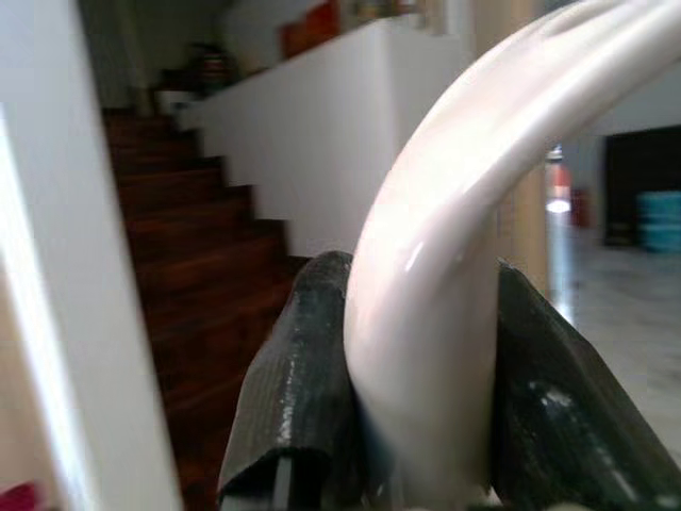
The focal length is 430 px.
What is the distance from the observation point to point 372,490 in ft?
0.201

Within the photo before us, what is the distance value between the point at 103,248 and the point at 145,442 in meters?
0.380

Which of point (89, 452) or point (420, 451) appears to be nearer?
point (420, 451)

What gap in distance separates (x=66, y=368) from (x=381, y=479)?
841 mm

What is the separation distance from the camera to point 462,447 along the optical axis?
0.060 metres

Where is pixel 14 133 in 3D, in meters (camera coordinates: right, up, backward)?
(-0.536, 0.189, -0.698)

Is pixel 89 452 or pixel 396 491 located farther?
pixel 89 452

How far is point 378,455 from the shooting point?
6.0cm

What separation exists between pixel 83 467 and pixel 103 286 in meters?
0.323

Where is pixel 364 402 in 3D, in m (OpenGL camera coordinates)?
(0.003, -0.021, -0.059)

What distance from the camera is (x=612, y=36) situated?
70 mm

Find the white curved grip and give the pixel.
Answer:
(426, 267)

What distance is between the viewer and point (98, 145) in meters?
0.772

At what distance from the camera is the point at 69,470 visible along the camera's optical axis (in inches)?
34.34

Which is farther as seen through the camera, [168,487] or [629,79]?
[168,487]

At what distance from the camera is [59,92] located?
2.434 feet

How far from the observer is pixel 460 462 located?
60mm
